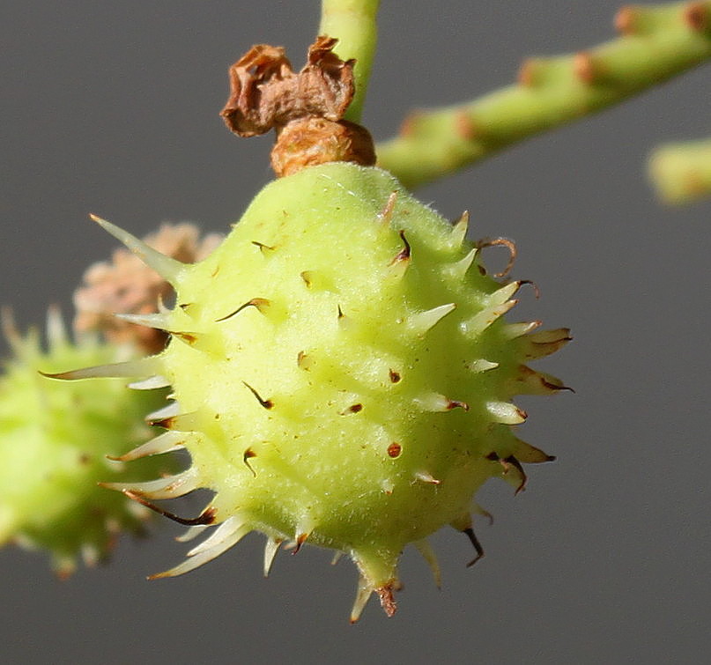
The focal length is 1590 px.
lens-to-curved spine tip seen at (110, 370) distance	99mm
depth to the spiky green seed pod seen at (344, 374)	92mm
the dried brown flower remnant seen at (298, 107) range from camera	106mm
